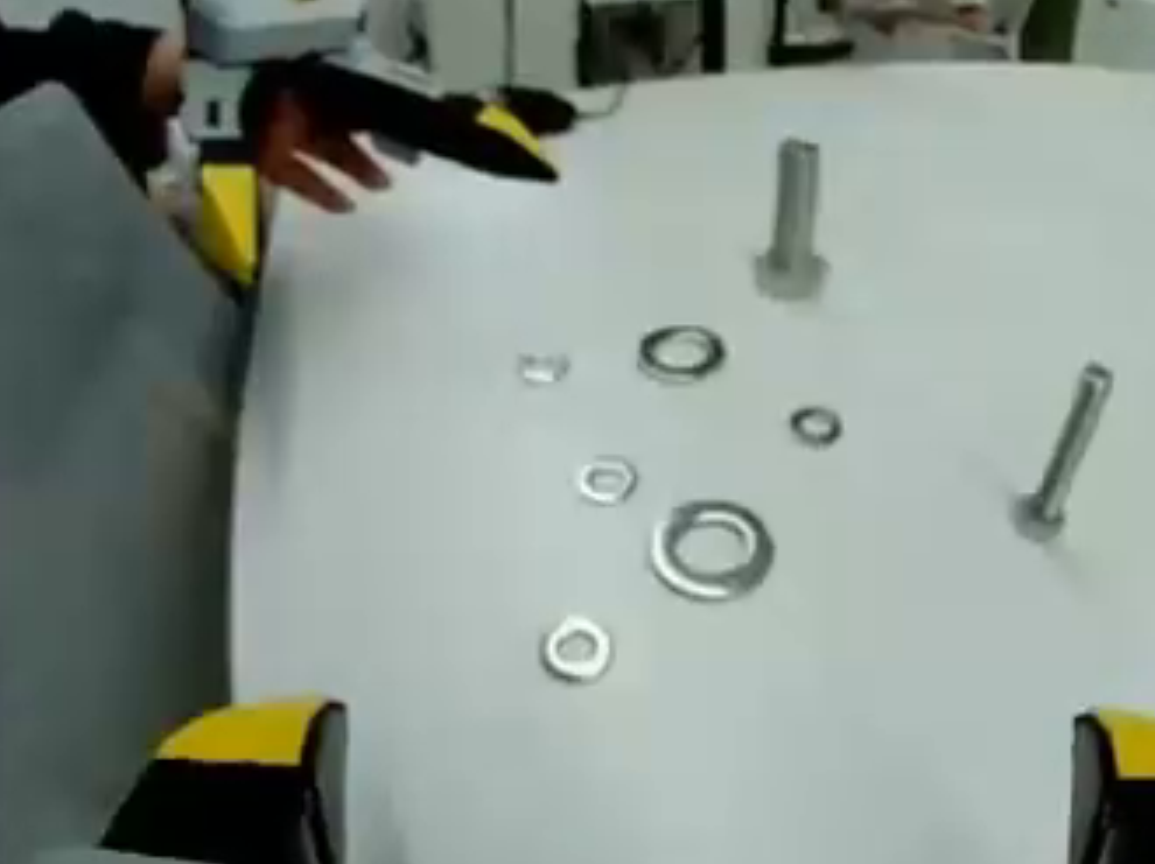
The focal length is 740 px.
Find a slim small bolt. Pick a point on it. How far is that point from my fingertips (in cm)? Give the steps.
Where the fingertips would meet: pixel (700, 736), depth ≈ 12.5 cm
Slim small bolt: pixel (785, 274), depth ≈ 31.9 cm
Ahead = object depth - fingertip depth = 31.9 - 12.5 = 19.4 cm
Right of the fingertips ≈ 4.3 cm
Down from the fingertips ≈ -11.5 cm
Distance = √(ahead² + right² + down²) = √(19.4² + 4.3² + (-11.5)²) = 23.0 cm
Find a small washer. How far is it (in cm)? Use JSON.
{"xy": [575, 652], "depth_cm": 18.6}
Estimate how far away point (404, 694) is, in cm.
17.3
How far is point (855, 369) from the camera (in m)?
0.28
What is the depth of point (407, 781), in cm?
15.4
